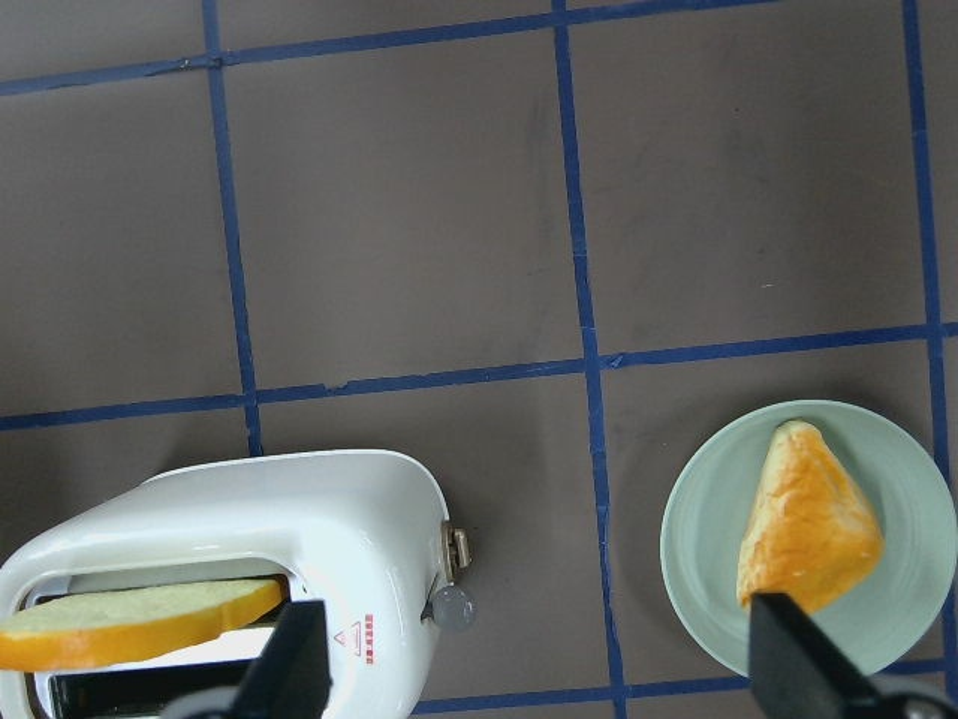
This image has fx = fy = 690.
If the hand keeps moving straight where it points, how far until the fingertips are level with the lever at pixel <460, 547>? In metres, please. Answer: Roughly 0.288 m
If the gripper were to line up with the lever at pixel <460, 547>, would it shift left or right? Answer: Left
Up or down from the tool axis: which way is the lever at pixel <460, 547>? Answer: Down
